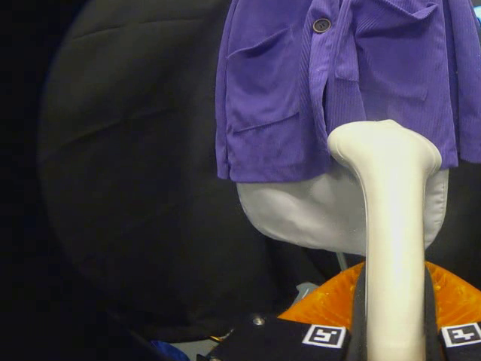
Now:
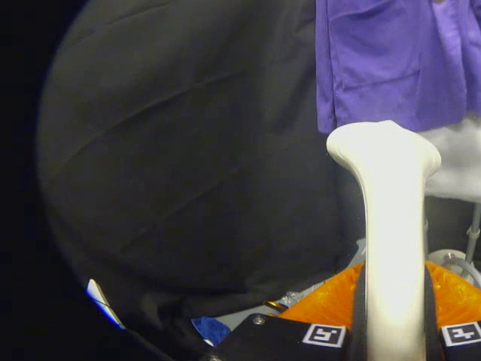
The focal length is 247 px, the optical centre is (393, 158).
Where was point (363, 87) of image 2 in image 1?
[248, 131]
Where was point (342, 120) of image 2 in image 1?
[233, 166]
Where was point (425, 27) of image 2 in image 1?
[303, 62]
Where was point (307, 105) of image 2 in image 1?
hidden
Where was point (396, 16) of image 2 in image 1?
[284, 51]
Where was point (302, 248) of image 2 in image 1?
[238, 290]
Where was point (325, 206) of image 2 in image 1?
[256, 250]
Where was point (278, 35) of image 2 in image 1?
[213, 69]
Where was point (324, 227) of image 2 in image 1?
[258, 271]
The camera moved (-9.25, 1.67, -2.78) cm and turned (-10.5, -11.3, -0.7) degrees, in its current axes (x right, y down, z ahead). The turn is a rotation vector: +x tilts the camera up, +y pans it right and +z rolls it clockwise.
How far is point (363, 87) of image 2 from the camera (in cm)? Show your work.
Same point in image 1: (248, 131)
Lens distortion: too large to triangulate
Depth by eye ≈ 33.8 cm
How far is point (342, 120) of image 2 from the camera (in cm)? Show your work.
Same point in image 1: (233, 166)
Lens distortion: too large to triangulate
Depth by eye ≈ 38.1 cm
